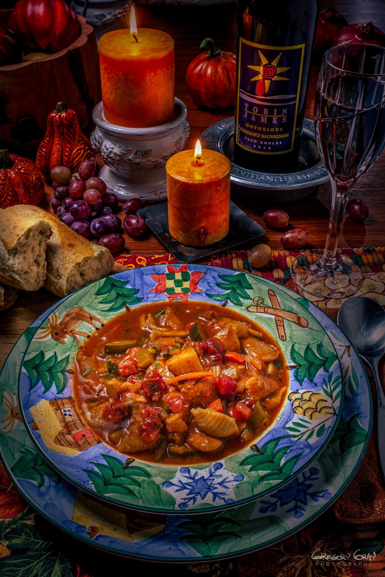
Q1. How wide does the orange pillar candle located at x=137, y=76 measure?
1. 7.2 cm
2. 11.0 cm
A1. 1

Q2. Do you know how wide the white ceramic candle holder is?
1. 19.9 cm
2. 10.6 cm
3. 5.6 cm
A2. 2

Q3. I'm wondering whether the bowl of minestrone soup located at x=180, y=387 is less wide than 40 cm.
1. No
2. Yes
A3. 2

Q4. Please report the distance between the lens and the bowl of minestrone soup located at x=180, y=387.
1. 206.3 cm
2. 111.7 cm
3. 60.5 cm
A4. 3

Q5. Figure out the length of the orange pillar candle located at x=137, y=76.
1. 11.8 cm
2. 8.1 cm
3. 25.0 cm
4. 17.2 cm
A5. 1

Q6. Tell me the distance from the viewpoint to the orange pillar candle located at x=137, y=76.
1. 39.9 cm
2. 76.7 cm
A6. 2

